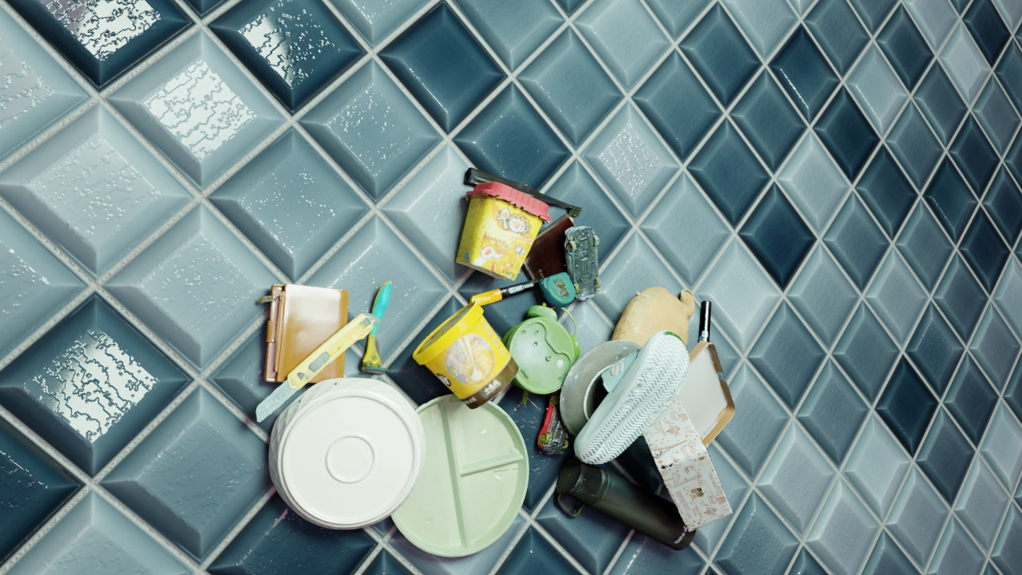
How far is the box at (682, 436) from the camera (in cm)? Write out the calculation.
Opposite edges: (708, 342), (687, 529)
Real size parallel to the image plane: about 30.4 cm
Apparent size = sqrt((708 - 687)^2 + (529 - 342)^2) = 188 px
Focal length: about 730 px
Depth = focal length * real size / apparent size = 730 * 30.4 / 188 = 118.0 cm
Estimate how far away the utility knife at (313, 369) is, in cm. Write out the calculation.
Opposite edges: (255, 412), (373, 316)
Real size parallel to the image plane: about 20.2 cm
Apparent size = sqrt((373 - 255)^2 + (412 - 316)^2) = 152 px
Depth = focal length * real size / apparent size = 730 * 20.2 / 152 = 97.0 cm
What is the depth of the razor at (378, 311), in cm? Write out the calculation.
Opposite edges: (386, 281), (379, 374)
Real size parallel to the image plane: about 13.1 cm
Apparent size = sqrt((386 - 379)^2 + (374 - 281)^2) = 93 px
Depth = focal length * real size / apparent size = 730 * 13.1 / 93 = 102.8 cm
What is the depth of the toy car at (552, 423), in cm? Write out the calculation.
Opposite edges: (559, 393), (540, 452)
Real size parallel to the image plane: about 9.8 cm
Apparent size = sqrt((559 - 540)^2 + (452 - 393)^2) = 62 px
Depth = focal length * real size / apparent size = 730 * 9.8 / 62 = 115.4 cm
